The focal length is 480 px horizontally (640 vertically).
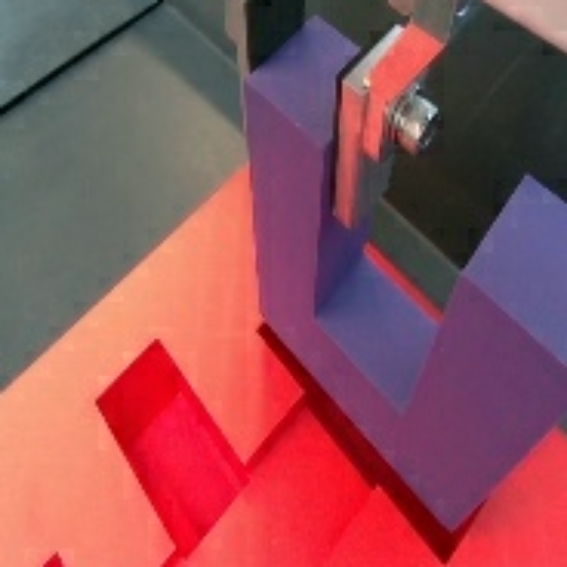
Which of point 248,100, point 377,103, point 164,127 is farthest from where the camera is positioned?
point 164,127

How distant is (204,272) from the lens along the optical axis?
236 millimetres

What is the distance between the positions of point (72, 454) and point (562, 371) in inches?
7.16

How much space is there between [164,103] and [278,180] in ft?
0.82

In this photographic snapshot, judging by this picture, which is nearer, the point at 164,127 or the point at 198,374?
the point at 198,374

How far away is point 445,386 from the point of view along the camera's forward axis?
136 millimetres

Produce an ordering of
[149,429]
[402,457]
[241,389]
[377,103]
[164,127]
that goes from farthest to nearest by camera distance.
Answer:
1. [164,127]
2. [149,429]
3. [241,389]
4. [402,457]
5. [377,103]

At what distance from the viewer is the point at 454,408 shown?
0.14 metres

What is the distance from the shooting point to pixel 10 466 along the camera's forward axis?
0.20 m

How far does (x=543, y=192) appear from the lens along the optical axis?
11.6 cm

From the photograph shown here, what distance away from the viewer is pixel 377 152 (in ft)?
0.38

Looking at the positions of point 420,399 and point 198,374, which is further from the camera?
point 198,374

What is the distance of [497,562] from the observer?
17.5 cm

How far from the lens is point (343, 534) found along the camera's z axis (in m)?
0.18

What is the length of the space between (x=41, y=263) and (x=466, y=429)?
27.4 centimetres

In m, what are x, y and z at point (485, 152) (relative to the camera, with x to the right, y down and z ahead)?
(0.109, -0.053, 0.256)

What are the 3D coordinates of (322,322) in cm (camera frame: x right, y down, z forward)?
(1.5, 1.1, 18.2)

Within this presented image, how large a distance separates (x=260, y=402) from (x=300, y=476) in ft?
0.09

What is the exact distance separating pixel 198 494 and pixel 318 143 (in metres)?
0.16

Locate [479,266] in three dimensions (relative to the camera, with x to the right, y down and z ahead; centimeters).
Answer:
(4.5, -0.3, 10.9)

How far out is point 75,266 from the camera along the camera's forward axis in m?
0.31

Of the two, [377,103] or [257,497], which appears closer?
[377,103]

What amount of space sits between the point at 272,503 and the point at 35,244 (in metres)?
0.22
